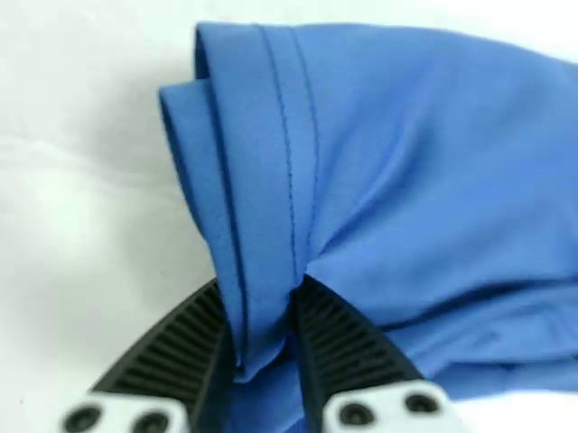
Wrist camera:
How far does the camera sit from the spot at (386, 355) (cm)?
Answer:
9.0 cm
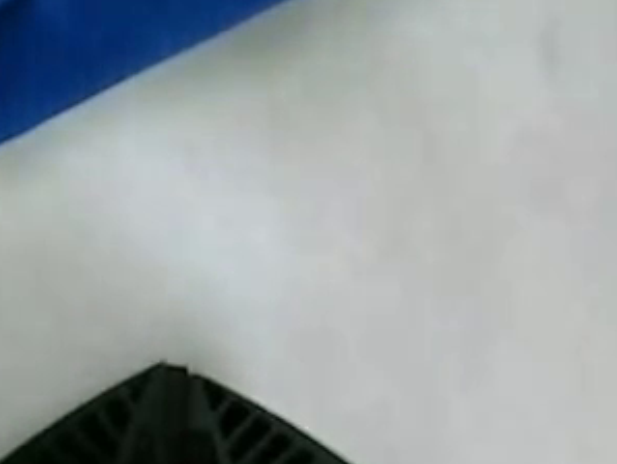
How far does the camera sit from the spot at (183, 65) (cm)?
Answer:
11.1 cm
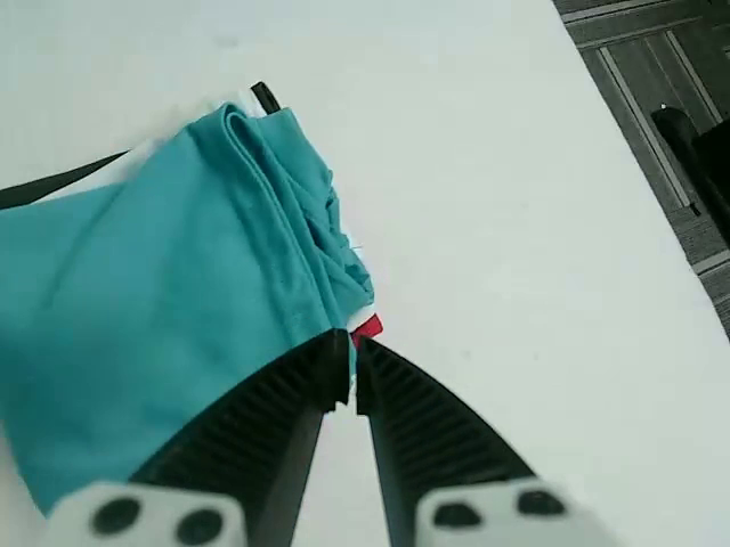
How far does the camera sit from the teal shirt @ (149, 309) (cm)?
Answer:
22.6 cm
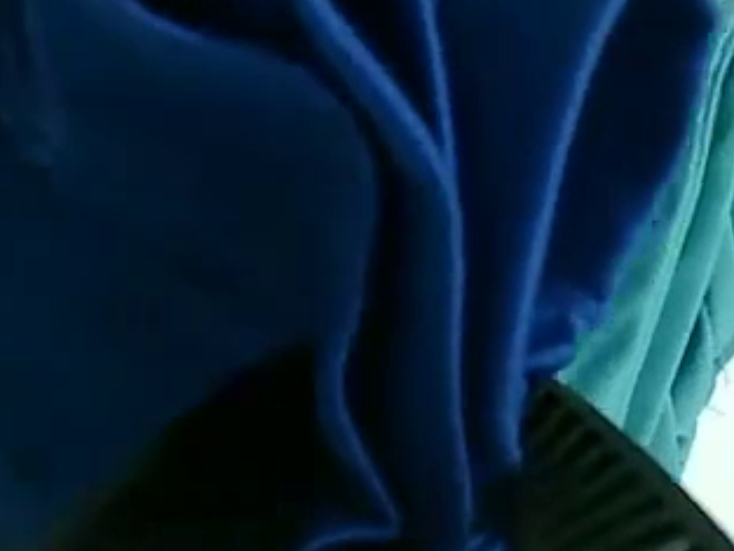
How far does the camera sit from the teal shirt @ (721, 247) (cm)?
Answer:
20.2 cm
